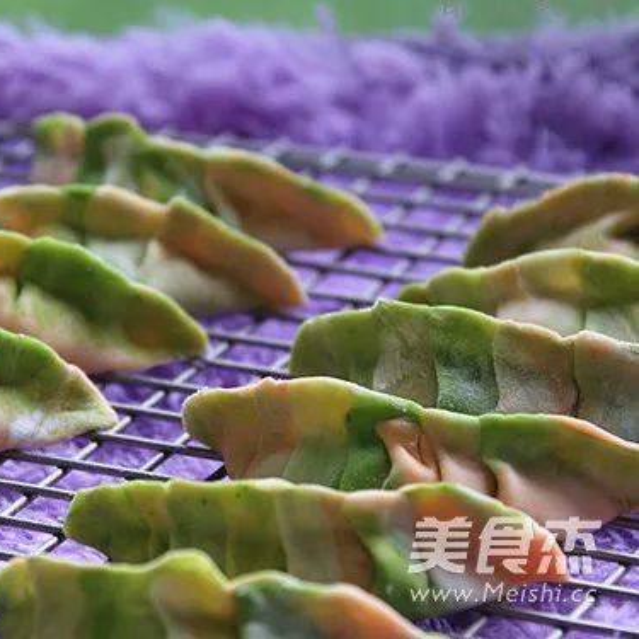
End to end, the leaf-shaped dumpling at (314, 534) spans about 8.5 cm.
